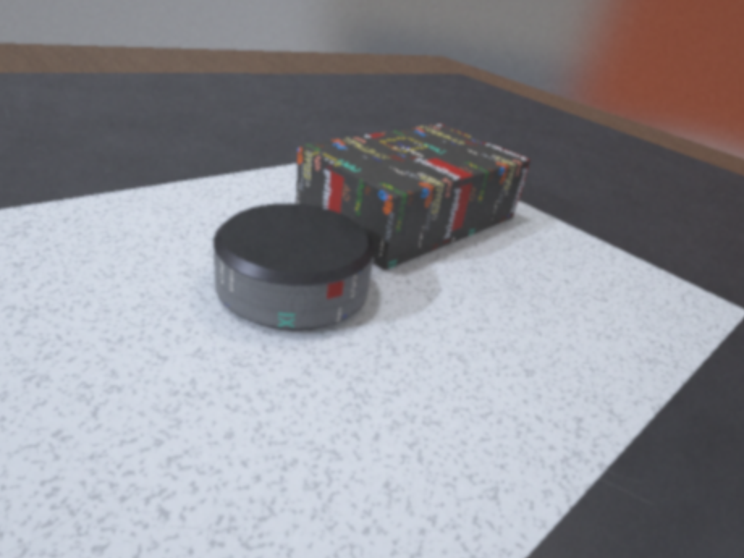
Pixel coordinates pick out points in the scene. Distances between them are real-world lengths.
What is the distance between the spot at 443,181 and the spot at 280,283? ~5.4 inches.
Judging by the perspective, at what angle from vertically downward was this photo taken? ~57 deg.
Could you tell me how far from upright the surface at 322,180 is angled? ~0 deg.
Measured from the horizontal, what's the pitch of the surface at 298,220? ~0 deg.
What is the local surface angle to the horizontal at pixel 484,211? ~90 deg.
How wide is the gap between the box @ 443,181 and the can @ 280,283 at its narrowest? ~0.6 inches.
